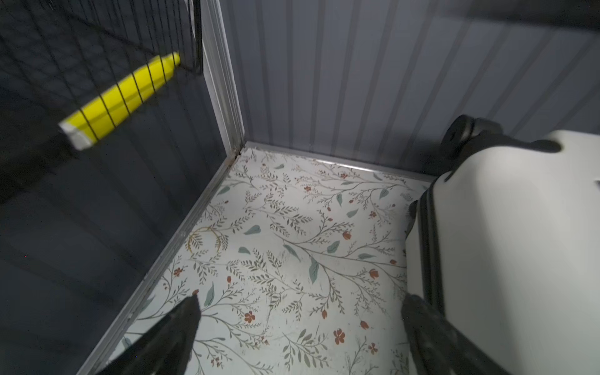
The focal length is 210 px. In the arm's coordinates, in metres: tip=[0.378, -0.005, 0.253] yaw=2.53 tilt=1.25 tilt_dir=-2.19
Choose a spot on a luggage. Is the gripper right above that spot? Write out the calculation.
Luggage: pixel (503, 240)
Where the gripper would land: (295, 374)
Offset right in the picture: about 0.157 m
Offset up in the picture: about 0.054 m
Picture right, in the arm's axes = (cos(yaw), sin(yaw)) = (cos(2.53), sin(2.53)) = (-0.819, 0.574)
Picture up, in the arm's axes = (-sin(yaw), cos(yaw)) = (-0.574, -0.819)
Move = offset right * picture right + offset up * picture up = 0.157 * (-0.819, 0.574) + 0.054 * (-0.574, -0.819) = (-0.160, 0.046) m
New position = tip + move = (0.378, -0.005) + (-0.160, 0.046) = (0.218, 0.041) m
Distance to move = sqrt((-0.160)^2 + 0.046^2) = 0.166 m
Lined up (within 0.02 m)? 0.166 >= 0.02, so no
